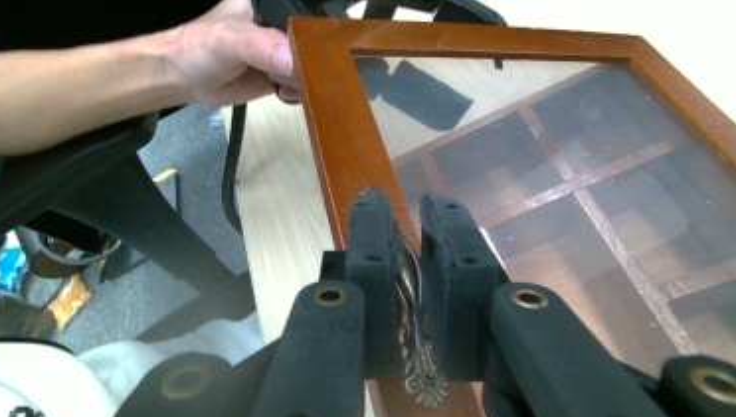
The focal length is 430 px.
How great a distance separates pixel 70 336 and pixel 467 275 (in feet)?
6.697

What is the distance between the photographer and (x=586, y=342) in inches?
2.38

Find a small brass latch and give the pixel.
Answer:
(414, 346)

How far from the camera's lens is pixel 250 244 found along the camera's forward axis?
364mm

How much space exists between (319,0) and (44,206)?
1.129 feet

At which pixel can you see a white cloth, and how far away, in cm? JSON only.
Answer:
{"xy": [6, 402], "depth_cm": 30.7}

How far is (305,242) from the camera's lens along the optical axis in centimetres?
34.2

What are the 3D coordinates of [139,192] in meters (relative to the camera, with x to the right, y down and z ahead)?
(-0.248, -0.017, 0.461)

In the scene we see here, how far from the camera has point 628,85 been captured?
224 millimetres

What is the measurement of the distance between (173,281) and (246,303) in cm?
120.8

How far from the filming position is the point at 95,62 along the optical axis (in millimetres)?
300

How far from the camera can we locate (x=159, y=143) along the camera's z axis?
6.839 feet

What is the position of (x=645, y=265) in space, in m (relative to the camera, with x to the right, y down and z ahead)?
(0.105, 0.022, 0.162)

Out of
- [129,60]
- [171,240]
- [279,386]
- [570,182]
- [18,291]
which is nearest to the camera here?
[279,386]

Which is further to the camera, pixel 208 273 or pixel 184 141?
pixel 184 141

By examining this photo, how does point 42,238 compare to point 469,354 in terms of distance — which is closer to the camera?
point 469,354

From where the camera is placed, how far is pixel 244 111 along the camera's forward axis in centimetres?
36.0

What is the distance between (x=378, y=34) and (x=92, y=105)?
24.2 centimetres

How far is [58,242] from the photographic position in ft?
5.453
